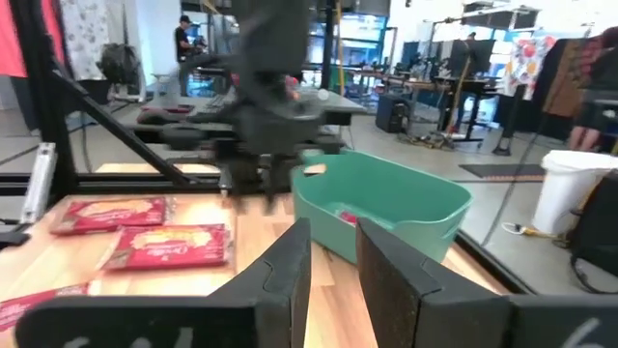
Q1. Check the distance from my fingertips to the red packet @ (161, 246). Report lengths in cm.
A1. 42.6

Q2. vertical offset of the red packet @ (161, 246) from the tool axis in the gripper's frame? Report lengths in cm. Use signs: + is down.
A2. 20.4

